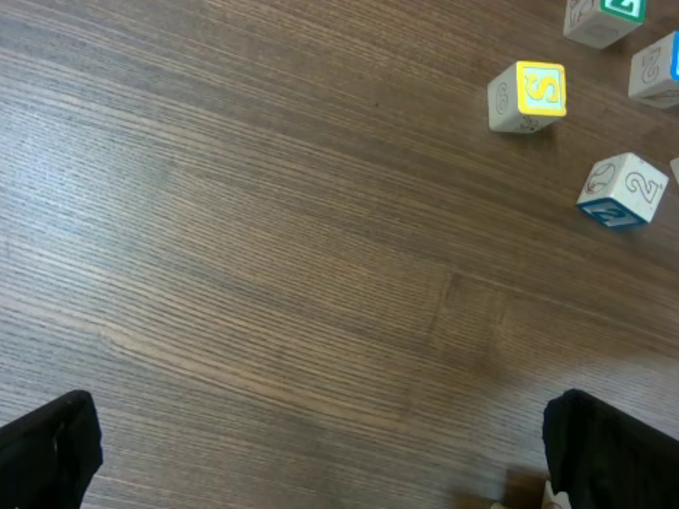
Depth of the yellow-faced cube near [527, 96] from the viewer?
25.2 centimetres
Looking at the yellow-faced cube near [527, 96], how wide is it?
4.1 centimetres
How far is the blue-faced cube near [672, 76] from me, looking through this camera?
27.2 centimetres
